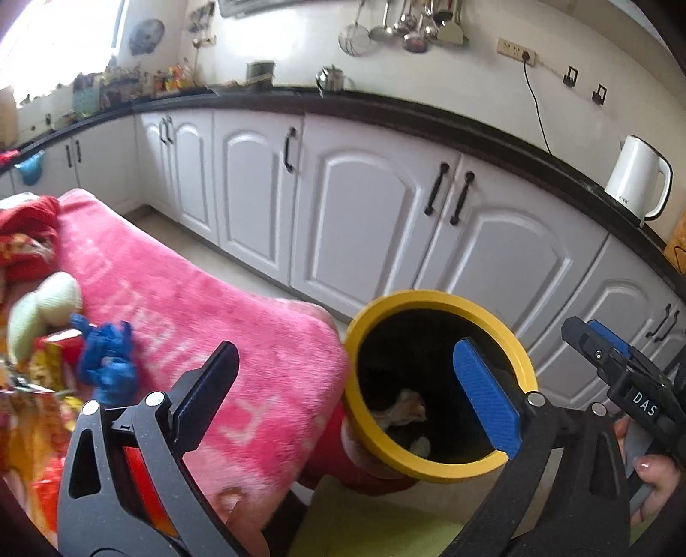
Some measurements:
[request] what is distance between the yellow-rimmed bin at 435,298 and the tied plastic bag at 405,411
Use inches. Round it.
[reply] Somewhere around 9 inches.
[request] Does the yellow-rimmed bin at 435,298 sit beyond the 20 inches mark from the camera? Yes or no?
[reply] no
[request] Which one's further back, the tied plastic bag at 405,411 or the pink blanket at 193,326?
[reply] The tied plastic bag, by depth.
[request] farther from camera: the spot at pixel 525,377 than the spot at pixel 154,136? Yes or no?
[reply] no
